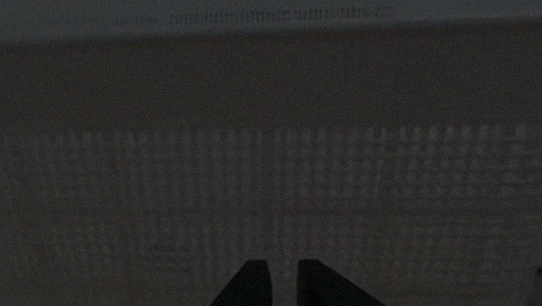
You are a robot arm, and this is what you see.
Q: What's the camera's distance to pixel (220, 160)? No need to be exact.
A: Maybe 14 cm.
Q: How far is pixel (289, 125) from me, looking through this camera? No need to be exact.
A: Somewhere near 14 cm.
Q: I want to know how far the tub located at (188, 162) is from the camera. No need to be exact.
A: 14 cm or so.
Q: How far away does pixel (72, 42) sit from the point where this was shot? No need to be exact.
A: Pixel (72, 42) sits about 13 cm away.
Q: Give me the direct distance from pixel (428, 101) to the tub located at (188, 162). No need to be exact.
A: It comes to 6 cm.
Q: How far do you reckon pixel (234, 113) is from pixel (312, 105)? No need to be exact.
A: Just about 2 cm.
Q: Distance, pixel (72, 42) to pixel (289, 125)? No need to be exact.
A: About 6 cm.
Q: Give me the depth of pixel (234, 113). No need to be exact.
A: It's roughly 14 cm from the lens.
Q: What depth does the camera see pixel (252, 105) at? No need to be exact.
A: Its depth is about 14 cm.
